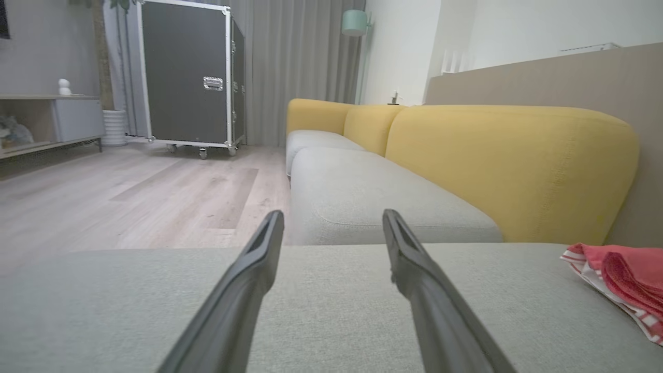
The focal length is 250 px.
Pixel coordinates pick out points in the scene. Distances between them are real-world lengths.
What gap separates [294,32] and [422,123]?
275.9cm

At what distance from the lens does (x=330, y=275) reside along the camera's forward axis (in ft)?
1.09

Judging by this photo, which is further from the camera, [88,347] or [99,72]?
[99,72]

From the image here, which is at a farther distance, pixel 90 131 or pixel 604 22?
pixel 90 131

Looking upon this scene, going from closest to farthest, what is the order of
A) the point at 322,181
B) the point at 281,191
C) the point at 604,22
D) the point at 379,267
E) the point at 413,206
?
the point at 379,267 < the point at 413,206 < the point at 322,181 < the point at 604,22 < the point at 281,191

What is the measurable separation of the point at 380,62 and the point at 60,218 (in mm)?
2848

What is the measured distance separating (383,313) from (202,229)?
3.640ft

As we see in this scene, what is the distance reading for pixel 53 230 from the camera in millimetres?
1005

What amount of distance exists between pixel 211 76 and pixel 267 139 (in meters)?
1.40

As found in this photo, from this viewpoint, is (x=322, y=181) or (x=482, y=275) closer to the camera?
(x=482, y=275)

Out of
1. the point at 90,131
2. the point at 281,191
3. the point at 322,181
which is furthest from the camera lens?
the point at 90,131

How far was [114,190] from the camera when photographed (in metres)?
1.47

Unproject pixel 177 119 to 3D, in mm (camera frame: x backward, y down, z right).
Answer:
(-2264, -705, -1395)

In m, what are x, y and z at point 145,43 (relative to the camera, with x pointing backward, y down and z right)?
(-2.003, -1.269, -1.527)

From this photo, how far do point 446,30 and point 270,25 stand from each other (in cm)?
235.5

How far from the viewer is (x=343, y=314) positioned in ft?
0.88

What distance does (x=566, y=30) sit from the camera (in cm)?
111.4

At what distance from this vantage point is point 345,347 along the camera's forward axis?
229 millimetres

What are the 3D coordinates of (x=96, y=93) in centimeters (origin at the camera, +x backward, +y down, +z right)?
(-255.2, -109.8, -247.1)

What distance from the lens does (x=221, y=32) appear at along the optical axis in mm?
2095

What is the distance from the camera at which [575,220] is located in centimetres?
65.3

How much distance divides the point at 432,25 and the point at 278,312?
82.90 inches

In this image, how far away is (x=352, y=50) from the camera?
11.171ft
